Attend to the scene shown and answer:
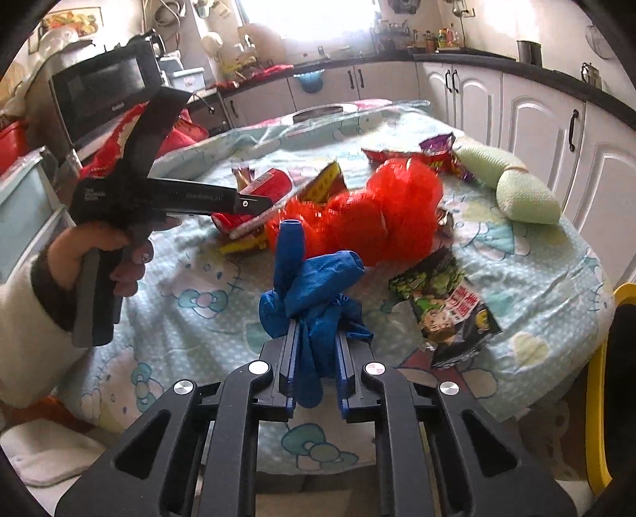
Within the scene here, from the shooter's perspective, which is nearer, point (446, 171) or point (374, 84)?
point (446, 171)

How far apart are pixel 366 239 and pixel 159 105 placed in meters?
0.178

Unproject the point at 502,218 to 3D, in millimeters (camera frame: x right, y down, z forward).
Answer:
(178, -40, 181)

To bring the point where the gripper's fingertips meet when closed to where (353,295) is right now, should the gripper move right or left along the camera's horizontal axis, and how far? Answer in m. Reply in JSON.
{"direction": "right", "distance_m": 0.024}

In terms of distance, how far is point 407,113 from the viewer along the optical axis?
1.384 feet

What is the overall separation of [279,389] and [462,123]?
1.345 meters

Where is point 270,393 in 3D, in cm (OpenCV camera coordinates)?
(-1.5, 4.3, 7.0)

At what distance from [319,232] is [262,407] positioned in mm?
106

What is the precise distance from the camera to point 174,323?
0.585ft

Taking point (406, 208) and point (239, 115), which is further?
point (239, 115)

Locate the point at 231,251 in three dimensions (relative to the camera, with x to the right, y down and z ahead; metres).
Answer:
(-0.076, -0.008, 0.212)

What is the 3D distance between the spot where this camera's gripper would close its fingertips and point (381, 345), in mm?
40

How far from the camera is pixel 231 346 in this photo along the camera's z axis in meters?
0.155

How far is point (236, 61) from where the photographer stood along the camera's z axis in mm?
1322

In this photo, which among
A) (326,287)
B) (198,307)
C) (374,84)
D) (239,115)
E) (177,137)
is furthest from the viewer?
(239,115)

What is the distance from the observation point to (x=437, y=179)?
0.539ft

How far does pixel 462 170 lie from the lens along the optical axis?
229mm

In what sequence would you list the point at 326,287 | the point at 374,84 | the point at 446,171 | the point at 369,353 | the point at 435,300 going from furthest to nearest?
the point at 374,84 → the point at 446,171 → the point at 435,300 → the point at 326,287 → the point at 369,353

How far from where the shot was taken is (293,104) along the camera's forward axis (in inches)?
51.53

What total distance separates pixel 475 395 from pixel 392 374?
74 mm

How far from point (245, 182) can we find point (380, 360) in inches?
10.33

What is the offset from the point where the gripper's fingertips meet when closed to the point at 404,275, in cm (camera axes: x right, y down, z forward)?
(5.8, -2.7, 2.9)

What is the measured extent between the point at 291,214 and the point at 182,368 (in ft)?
0.449

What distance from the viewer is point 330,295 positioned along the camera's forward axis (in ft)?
0.373

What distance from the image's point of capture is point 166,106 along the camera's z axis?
126 mm

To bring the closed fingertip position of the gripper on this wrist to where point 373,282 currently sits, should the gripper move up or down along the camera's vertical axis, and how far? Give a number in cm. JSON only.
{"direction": "up", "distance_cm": 2.1}

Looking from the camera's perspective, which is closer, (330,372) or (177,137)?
(330,372)
